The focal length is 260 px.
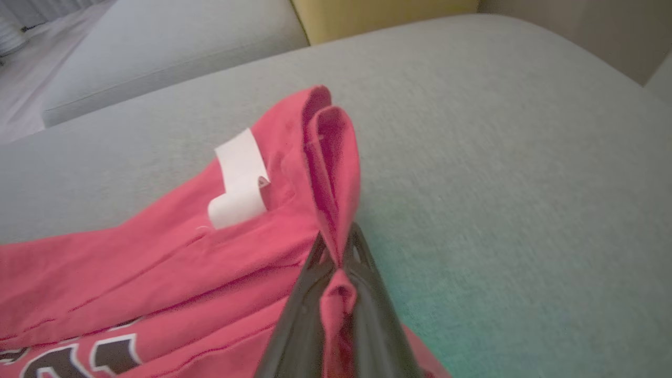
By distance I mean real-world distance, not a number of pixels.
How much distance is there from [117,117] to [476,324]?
1.315 feet

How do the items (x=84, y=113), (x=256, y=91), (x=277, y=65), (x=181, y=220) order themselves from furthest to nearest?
1. (x=84, y=113)
2. (x=277, y=65)
3. (x=256, y=91)
4. (x=181, y=220)

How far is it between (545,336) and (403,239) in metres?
0.085

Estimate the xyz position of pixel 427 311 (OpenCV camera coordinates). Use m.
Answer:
(0.049, 0.055, 0.139)

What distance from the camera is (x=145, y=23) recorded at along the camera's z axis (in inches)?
20.61

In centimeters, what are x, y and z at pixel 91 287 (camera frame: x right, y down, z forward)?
(-14.5, 4.6, 14.8)

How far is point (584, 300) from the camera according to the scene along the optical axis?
0.129 metres

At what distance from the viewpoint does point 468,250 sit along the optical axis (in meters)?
0.152

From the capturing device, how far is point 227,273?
124 millimetres

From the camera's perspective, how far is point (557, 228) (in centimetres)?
15.2

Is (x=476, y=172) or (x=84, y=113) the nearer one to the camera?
(x=476, y=172)

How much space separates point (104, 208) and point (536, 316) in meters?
0.304

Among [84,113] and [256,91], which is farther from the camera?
[84,113]

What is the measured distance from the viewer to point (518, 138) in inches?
7.57

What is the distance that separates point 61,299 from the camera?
151 mm

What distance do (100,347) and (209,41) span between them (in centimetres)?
52.6

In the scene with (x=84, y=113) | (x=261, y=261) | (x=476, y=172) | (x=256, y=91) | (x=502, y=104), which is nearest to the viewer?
(x=261, y=261)

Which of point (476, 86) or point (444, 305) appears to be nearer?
point (444, 305)

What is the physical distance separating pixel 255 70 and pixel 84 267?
0.856ft

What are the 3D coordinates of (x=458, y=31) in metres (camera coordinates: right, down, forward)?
(0.148, -0.217, 0.307)

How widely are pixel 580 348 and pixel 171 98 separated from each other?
408 millimetres

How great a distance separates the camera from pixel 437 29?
1.050ft

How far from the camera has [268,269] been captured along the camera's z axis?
4.91 inches
